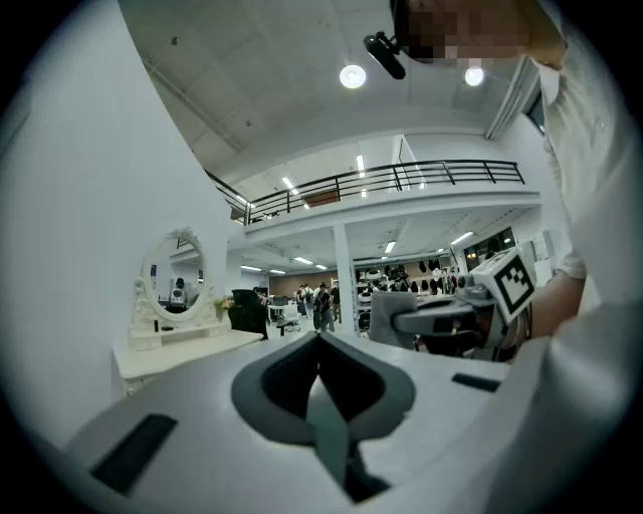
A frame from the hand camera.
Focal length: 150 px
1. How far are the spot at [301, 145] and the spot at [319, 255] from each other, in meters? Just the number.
3.83
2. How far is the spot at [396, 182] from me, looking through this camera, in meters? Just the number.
3.04
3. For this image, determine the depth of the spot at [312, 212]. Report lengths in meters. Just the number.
3.20
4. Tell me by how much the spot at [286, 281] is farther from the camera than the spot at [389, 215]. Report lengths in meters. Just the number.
3.74
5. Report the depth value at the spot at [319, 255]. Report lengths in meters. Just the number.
5.82
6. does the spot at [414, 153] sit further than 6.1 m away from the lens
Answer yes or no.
No
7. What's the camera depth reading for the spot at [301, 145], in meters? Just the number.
3.71
